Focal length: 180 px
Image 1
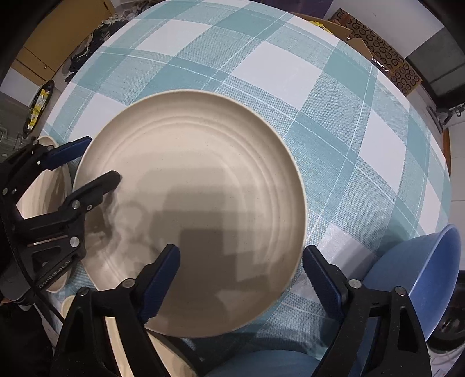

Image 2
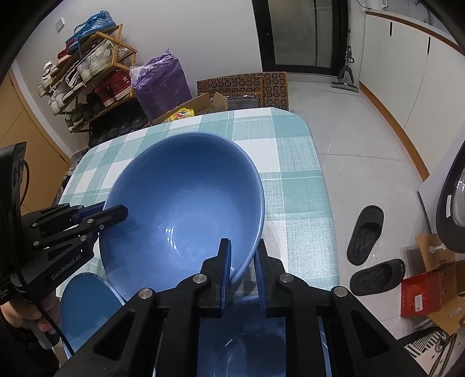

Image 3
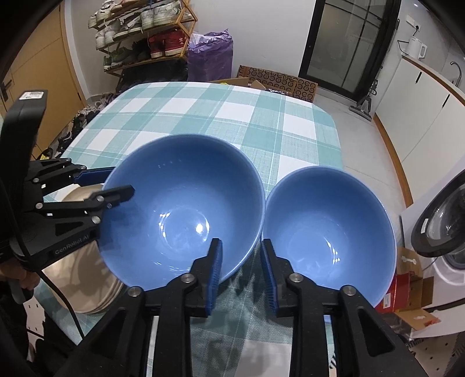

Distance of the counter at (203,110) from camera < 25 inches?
Yes.
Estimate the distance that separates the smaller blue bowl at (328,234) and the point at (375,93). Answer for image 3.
approx 69.9 inches
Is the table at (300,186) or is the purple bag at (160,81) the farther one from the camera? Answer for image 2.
The purple bag, by depth.
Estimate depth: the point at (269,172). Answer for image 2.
10.1 inches, roughly.
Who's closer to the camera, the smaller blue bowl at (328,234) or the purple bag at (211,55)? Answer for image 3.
The smaller blue bowl is closer to the camera.
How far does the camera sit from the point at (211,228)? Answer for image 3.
Looks like 8.4 inches.
